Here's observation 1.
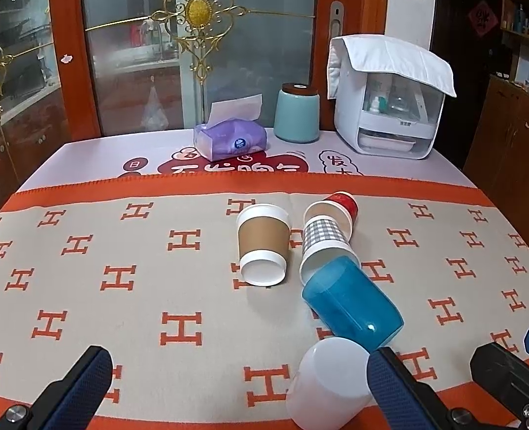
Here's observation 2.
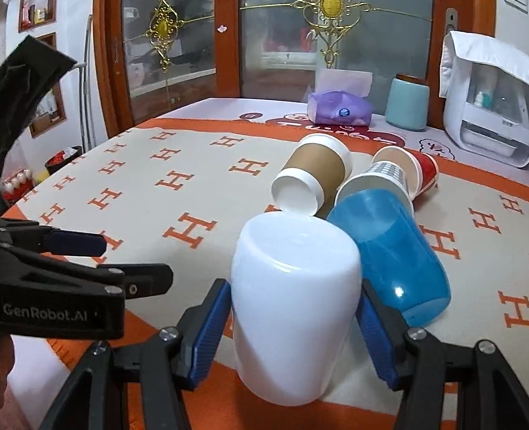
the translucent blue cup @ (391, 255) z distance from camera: 15.1 cm
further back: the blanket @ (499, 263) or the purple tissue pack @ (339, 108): The purple tissue pack
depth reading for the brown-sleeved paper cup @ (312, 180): 23.7 cm
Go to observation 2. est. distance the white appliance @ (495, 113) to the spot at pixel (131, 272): 67.6 cm
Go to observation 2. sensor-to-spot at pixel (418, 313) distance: 13.2 cm
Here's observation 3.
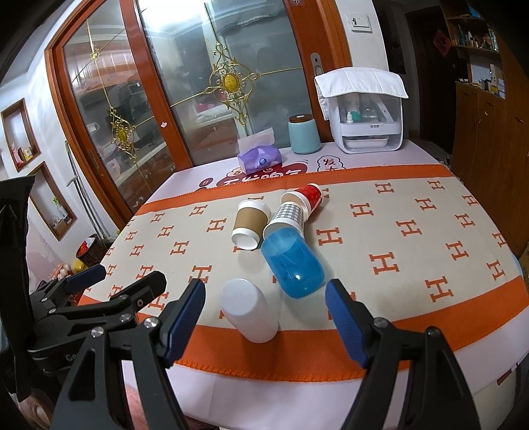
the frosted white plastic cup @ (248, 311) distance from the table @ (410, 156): 70.3 cm
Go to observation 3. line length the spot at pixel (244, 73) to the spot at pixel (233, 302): 81.3 cm
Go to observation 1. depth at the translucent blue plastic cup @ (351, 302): 29.1 cm
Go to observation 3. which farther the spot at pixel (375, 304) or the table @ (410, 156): The table @ (410, 156)
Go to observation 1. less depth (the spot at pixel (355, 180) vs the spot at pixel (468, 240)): The spot at pixel (468, 240)
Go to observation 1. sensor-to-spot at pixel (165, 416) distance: 22.5 cm
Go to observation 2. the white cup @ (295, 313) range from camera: 8.5 cm
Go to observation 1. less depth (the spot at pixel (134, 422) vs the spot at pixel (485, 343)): The spot at pixel (134, 422)
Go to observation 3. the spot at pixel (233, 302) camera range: 22.2 cm
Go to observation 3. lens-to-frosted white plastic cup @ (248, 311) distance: 20.9 cm
